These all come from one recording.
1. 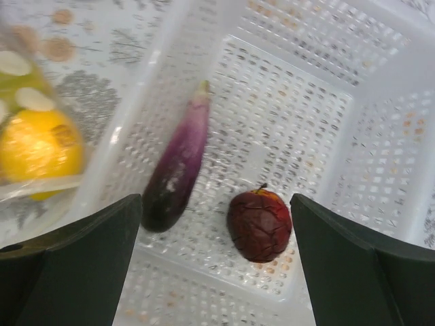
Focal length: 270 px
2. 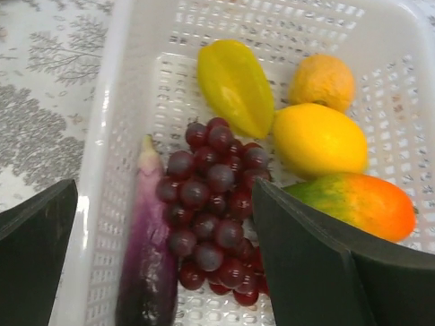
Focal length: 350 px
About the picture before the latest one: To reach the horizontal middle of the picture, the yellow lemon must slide right.
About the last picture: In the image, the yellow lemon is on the right.
